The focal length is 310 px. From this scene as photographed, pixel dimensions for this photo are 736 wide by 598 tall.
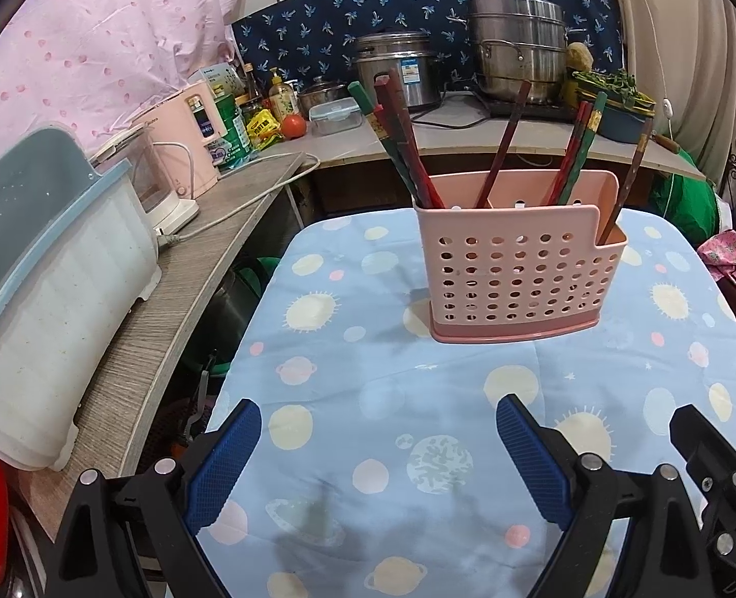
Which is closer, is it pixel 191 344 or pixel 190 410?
pixel 190 410

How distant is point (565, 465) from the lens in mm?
64

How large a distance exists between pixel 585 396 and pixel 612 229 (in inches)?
6.02

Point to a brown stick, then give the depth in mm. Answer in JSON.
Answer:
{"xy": [504, 142], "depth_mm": 207}

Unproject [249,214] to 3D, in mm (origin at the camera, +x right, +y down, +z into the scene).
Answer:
(-185, -132, 449)

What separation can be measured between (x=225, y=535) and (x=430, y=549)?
17.8 cm

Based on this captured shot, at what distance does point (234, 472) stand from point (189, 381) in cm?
56.2

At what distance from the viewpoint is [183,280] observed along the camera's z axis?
14.40 inches

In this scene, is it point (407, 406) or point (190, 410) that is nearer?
point (407, 406)

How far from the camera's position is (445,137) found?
0.601 metres

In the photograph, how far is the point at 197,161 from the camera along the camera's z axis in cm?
56.0

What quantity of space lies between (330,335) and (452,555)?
0.810ft

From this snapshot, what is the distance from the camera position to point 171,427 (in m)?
0.499

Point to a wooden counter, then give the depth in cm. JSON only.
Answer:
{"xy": [173, 306], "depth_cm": 33.2}

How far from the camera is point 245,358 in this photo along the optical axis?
33.8 cm

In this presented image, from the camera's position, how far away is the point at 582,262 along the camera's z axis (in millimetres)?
211

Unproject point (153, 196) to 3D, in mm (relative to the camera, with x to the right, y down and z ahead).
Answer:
(-436, -210, 500)

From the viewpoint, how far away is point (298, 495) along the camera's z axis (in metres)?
0.220

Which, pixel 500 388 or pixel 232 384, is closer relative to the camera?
pixel 500 388

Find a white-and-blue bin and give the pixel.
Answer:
(45, 306)
